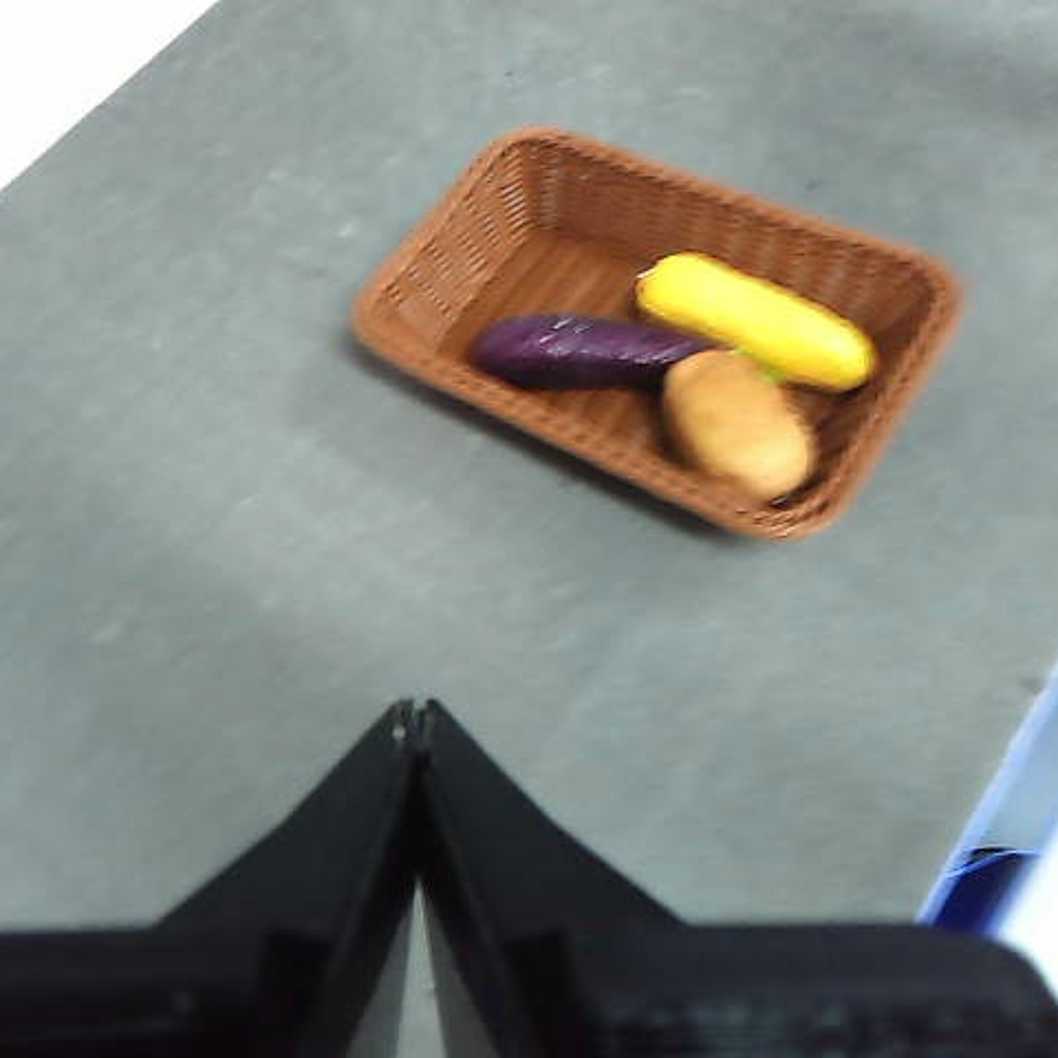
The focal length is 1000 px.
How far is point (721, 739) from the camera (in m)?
0.50
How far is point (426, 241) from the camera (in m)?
0.60
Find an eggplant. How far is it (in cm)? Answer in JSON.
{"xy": [576, 347], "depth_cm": 55.8}
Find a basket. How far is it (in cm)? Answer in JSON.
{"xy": [422, 276], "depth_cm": 61.2}
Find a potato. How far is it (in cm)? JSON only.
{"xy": [739, 422], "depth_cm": 51.2}
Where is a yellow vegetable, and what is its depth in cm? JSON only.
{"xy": [757, 320], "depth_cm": 56.1}
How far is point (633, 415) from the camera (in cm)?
58.1
